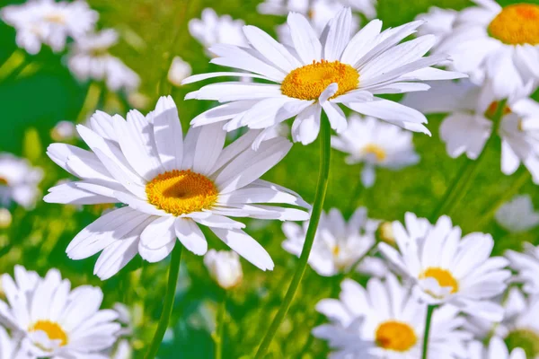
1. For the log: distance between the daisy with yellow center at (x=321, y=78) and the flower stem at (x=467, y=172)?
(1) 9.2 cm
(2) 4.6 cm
1
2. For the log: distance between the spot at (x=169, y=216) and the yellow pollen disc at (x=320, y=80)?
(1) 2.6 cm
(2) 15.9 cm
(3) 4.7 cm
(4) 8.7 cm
3
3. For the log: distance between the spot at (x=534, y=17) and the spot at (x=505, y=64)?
2.1 cm.
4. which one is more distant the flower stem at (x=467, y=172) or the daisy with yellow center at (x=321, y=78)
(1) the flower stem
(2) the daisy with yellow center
1
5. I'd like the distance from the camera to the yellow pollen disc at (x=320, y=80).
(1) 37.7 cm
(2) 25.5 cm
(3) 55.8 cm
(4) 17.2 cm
2
